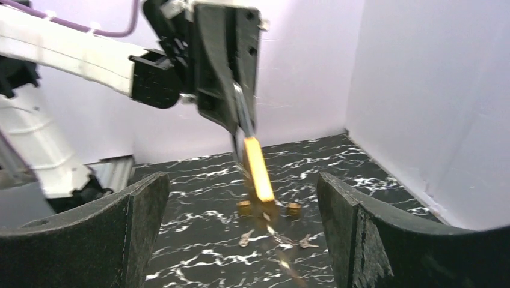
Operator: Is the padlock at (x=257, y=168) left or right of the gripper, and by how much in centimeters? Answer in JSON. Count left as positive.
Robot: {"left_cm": -0.9}
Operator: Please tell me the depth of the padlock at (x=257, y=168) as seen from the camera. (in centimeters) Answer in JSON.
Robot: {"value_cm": 16.4}
